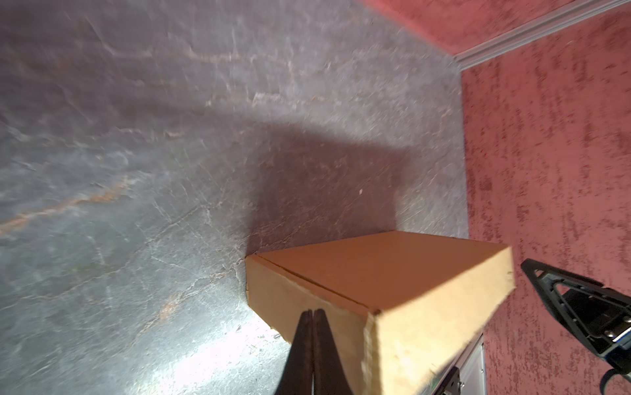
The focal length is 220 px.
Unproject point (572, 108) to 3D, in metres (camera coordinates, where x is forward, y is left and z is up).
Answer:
(0.500, -0.587, 0.185)

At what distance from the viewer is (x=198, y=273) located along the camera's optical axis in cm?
20.7

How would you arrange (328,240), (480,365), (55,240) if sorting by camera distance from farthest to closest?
(480,365)
(328,240)
(55,240)

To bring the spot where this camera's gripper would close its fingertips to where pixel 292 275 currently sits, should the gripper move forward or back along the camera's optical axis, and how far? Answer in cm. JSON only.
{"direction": "forward", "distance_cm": 7.9}

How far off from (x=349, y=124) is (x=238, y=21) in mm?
182

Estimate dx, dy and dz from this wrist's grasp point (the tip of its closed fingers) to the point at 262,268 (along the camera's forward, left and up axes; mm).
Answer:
(108, 45, -11)

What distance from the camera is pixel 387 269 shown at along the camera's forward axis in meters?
0.186

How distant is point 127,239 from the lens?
0.577ft

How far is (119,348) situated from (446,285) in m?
0.250

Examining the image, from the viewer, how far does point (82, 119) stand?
162mm

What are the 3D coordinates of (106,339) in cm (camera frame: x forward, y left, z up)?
(16.8, 15.7, -10.2)

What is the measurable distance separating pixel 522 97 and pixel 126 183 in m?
0.814

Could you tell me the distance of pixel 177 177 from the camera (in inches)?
7.78

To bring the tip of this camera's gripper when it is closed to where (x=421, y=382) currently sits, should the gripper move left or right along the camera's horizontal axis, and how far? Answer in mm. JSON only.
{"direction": "right", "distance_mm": 66}

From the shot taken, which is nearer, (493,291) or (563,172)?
(493,291)

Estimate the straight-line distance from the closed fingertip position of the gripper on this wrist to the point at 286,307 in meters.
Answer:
0.085

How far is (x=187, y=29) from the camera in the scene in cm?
20.4

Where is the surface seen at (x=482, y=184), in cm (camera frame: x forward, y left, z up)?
(64.7, -49.7, 3.1)

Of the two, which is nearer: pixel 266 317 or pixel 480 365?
pixel 266 317

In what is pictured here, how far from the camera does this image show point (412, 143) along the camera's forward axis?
1.472 feet

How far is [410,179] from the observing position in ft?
1.452

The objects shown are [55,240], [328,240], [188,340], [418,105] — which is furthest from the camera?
[418,105]

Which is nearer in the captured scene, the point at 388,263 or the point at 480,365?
the point at 388,263

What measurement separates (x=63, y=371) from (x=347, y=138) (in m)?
0.347

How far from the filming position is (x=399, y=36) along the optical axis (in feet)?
1.390

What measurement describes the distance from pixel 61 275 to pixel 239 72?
0.700 ft

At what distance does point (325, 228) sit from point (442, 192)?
14.65 inches
